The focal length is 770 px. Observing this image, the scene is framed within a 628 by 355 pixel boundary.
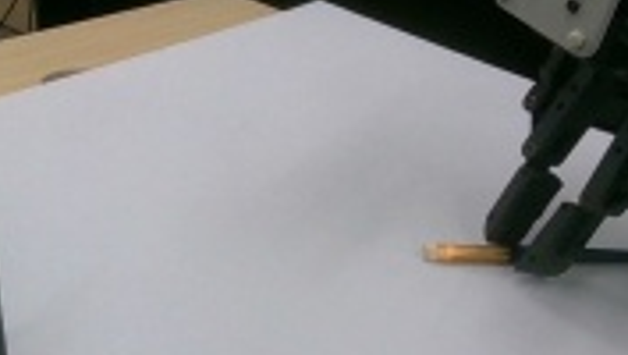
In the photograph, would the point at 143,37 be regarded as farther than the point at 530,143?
Yes

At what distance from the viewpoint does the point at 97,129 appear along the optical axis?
1.316ft

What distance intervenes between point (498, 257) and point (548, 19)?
0.122 meters

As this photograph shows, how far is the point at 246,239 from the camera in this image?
0.340m

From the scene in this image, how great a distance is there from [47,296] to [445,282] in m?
0.167

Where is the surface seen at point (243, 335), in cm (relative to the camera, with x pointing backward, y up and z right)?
(-28.6, -5.9, -2.7)

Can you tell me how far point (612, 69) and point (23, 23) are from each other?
1.979 meters

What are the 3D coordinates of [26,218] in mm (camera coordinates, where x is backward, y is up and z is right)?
(-321, -17, -122)

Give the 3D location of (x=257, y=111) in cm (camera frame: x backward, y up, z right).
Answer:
(-45.4, 3.8, -3.4)

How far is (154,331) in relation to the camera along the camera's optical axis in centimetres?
27.8

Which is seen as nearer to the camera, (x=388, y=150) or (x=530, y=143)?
(x=530, y=143)

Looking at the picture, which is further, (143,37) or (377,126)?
(143,37)

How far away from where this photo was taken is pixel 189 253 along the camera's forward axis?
323 millimetres

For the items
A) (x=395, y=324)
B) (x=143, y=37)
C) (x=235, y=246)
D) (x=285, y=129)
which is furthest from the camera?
(x=143, y=37)

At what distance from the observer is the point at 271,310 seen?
30.1 cm

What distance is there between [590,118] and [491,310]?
0.094 meters

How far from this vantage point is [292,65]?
52.6cm

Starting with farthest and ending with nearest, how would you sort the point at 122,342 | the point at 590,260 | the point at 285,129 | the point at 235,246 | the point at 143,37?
1. the point at 143,37
2. the point at 285,129
3. the point at 590,260
4. the point at 235,246
5. the point at 122,342

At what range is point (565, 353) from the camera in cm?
31.3

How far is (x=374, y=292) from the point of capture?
0.323 metres

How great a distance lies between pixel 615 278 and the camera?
1.208 feet

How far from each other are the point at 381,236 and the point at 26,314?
16.4 centimetres

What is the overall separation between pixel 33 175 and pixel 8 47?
0.202m
